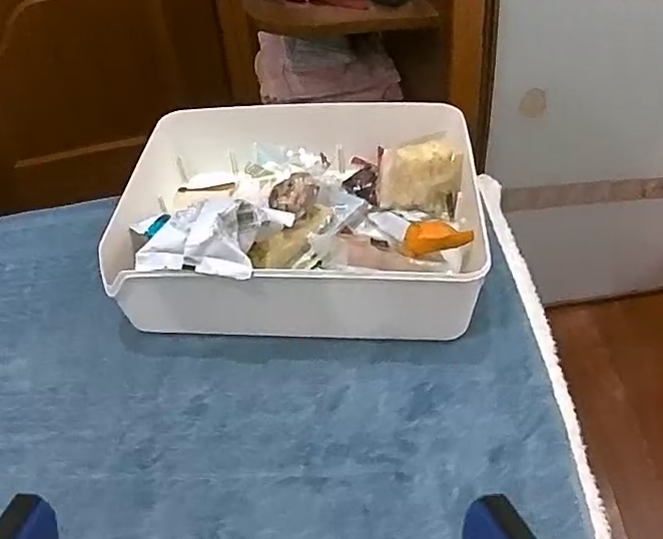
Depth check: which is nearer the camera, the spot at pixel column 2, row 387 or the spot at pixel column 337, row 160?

That would be the spot at pixel column 2, row 387.

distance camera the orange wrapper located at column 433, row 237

The camera is 48.4 centimetres from the orange wrapper located at column 433, row 237.

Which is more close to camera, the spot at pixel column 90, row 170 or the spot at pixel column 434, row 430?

The spot at pixel column 434, row 430, it seems.

